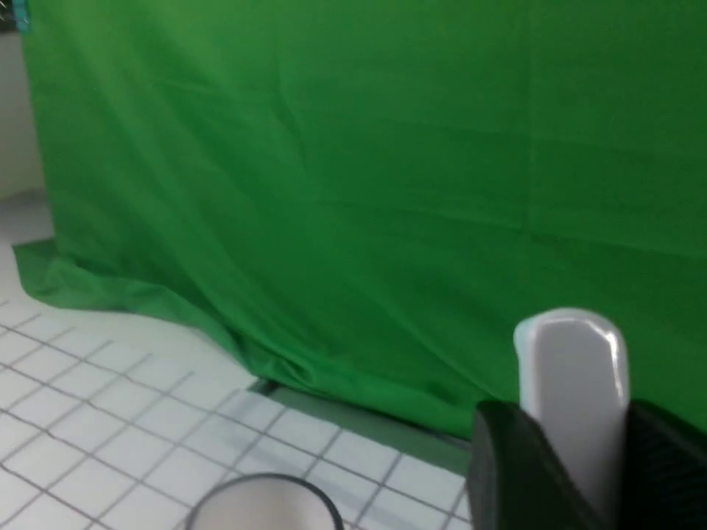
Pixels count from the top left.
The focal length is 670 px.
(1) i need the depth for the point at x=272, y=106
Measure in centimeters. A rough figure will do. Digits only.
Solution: 51
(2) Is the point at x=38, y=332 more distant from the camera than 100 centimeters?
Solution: Nope
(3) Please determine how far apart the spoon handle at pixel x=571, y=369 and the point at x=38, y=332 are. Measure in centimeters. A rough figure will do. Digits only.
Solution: 59
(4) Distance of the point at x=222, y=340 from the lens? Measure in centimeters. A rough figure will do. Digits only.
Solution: 58
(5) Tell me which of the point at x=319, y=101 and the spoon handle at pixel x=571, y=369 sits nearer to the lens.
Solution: spoon handle at pixel x=571, y=369
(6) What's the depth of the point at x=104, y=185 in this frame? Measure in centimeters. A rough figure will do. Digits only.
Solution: 64
